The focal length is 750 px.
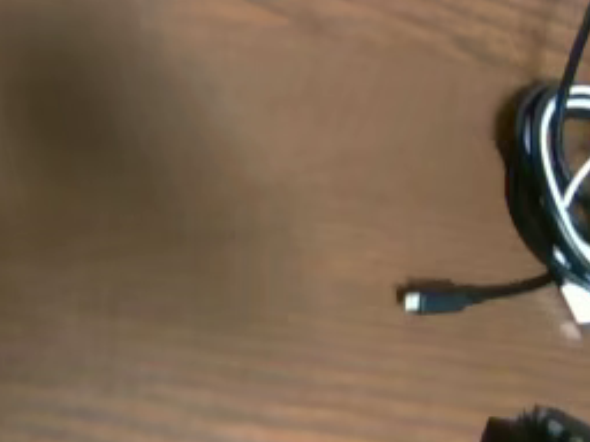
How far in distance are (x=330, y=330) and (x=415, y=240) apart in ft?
0.18

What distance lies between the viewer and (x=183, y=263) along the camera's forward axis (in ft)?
0.93

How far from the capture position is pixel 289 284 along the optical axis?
29.8 centimetres

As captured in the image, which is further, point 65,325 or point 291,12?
point 291,12

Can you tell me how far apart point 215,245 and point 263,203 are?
0.03 metres

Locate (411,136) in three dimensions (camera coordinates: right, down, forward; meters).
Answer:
(0.049, -0.037, 0.339)

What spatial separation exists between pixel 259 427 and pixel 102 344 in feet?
0.21

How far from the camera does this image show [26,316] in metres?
0.25

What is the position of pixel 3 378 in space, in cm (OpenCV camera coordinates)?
(-9.9, 5.5, 24.5)

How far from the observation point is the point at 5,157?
0.865ft

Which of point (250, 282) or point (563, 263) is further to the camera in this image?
point (563, 263)

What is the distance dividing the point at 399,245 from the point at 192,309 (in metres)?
0.09

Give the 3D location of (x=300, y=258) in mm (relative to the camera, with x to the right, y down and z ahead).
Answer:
(1, 15, 303)

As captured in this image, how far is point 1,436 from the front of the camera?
0.788 feet

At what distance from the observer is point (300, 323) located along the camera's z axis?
29.6 cm

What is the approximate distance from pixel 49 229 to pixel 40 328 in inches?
1.43

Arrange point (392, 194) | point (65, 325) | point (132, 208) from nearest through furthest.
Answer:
point (65, 325), point (132, 208), point (392, 194)

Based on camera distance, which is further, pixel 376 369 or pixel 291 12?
pixel 291 12

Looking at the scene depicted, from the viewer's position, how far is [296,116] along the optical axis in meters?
0.32

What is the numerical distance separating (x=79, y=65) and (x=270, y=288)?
115mm

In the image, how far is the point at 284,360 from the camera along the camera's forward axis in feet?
0.95

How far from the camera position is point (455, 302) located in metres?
0.32

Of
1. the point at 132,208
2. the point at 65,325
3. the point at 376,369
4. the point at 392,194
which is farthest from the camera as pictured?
the point at 392,194
